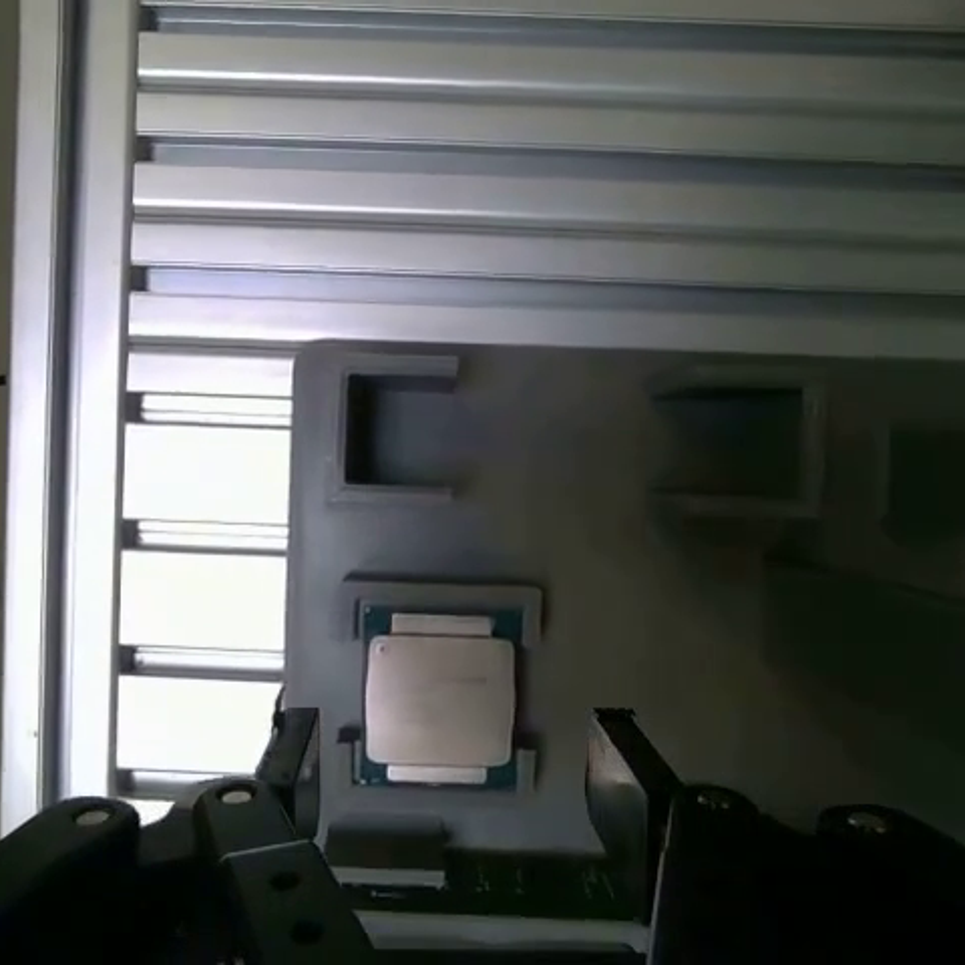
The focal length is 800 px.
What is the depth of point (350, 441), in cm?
21.7
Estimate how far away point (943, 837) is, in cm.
9.8
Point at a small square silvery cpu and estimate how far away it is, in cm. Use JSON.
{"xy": [439, 692], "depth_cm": 22.7}
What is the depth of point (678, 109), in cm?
24.2
